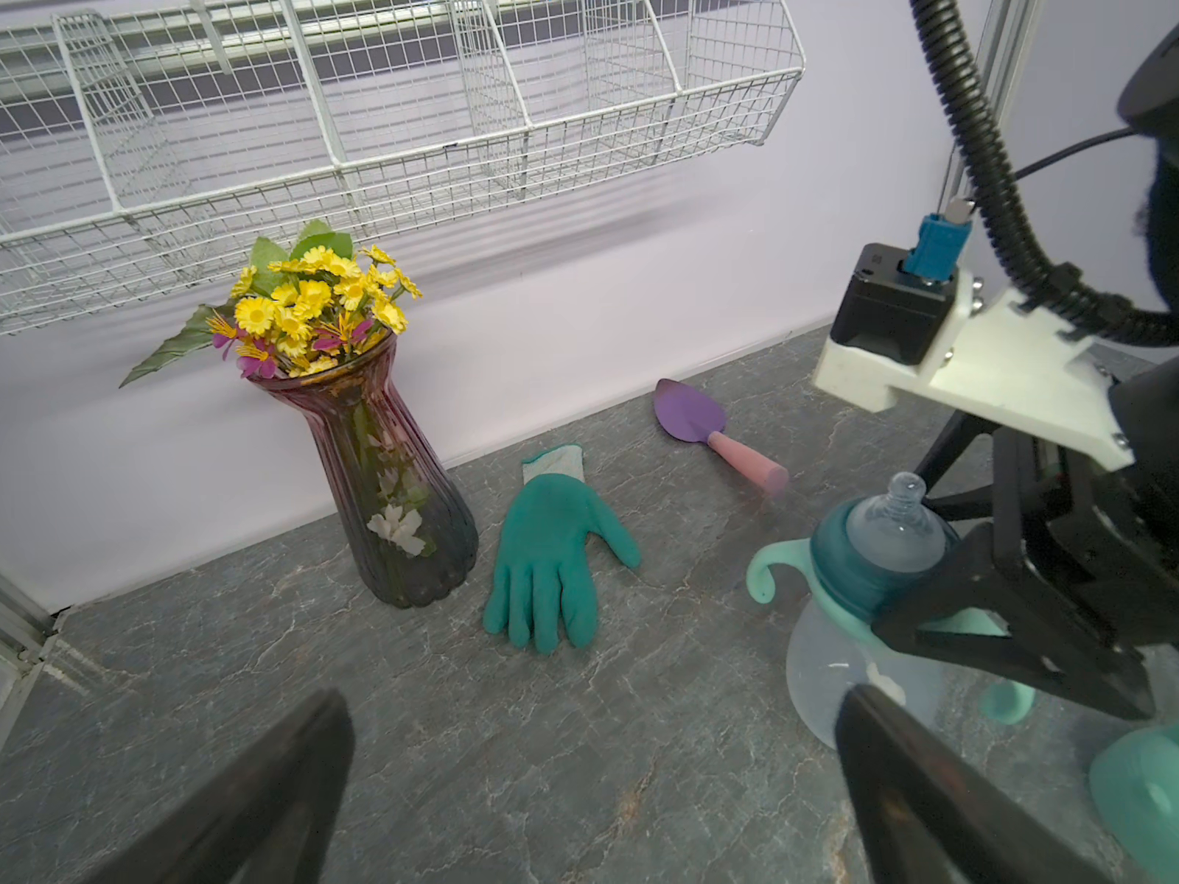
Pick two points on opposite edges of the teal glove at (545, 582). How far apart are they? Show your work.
True size: about 13.6 cm
Opposite edges: (510, 639), (598, 497)
Size in the image = sqrt((598 - 510)^2 + (639 - 497)^2) = 167 px
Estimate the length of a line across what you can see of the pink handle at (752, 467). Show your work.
True size: about 8.8 cm
Opposite edges: (707, 440), (785, 486)
Size in the image = sqrt((785 - 707)^2 + (486 - 440)^2) = 91 px
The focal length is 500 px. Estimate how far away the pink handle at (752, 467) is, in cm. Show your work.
Distance from the camera = focal length * true size / size in the image = 500 * 8.8 / 91 = 48.4 cm
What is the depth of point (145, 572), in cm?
50.9
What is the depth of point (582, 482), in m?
0.47
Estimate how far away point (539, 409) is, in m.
0.61
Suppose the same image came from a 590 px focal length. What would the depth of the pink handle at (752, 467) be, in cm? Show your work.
Distance from the camera = focal length * true size / size in the image = 590 * 8.8 / 91 = 57.1 cm
